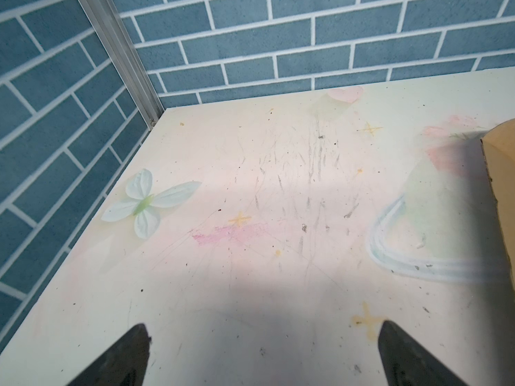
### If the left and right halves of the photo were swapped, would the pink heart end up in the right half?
no

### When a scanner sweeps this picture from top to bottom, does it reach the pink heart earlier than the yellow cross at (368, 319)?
yes

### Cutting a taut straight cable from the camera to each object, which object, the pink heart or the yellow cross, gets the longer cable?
the pink heart

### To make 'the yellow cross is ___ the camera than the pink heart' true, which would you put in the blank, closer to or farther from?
closer to

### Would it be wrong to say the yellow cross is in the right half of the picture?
no

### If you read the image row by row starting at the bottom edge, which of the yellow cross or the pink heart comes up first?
the yellow cross

